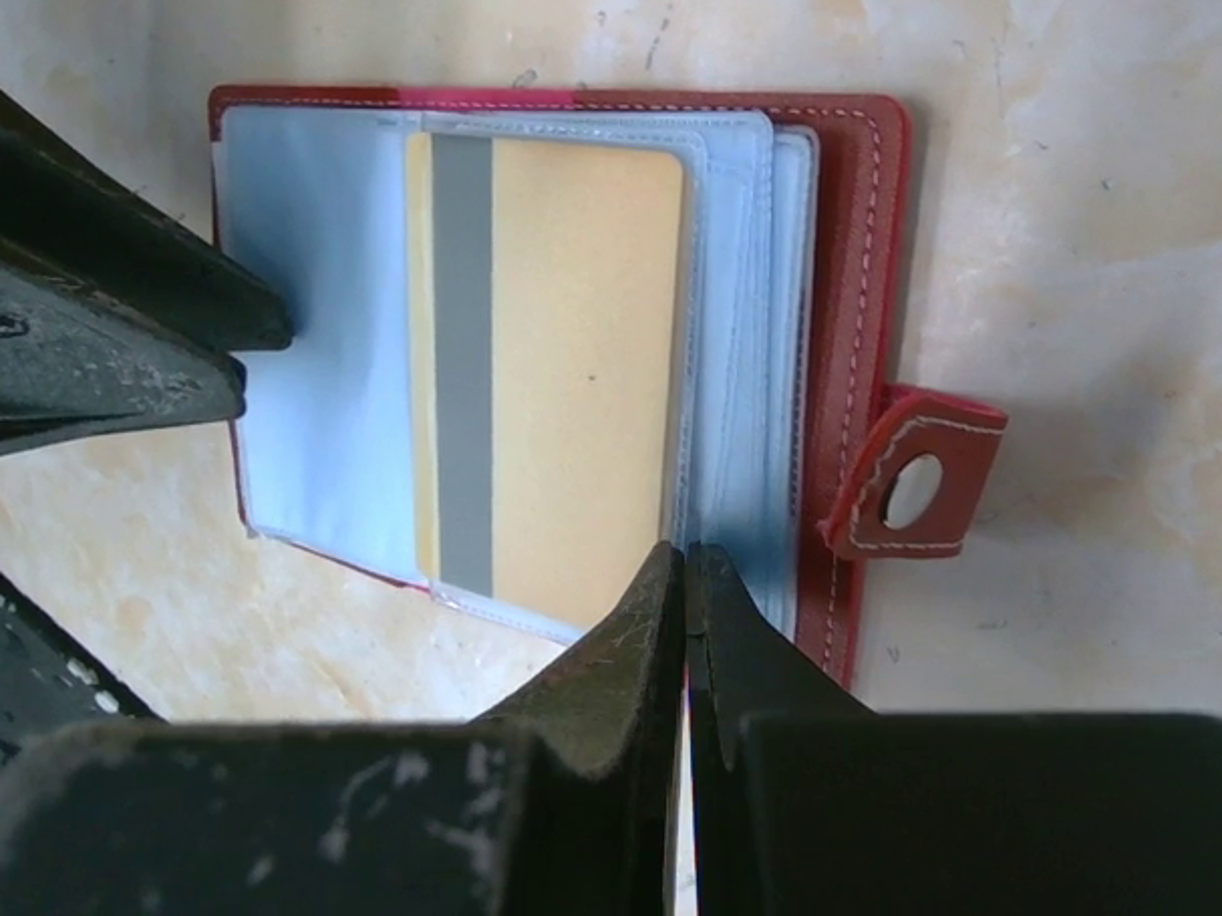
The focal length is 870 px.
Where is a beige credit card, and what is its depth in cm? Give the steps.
Position in the image: (546, 220)
Endpoints: (547, 141), (547, 617)
Apparent size = 617 − 141 = 476 px
True size ≈ 8.6 cm
Depth = focal length × true size / apparent size = 870 × 8.6 / 476 = 15.7 cm
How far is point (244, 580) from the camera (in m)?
0.233
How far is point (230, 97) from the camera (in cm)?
19.0
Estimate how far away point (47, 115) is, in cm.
22.8
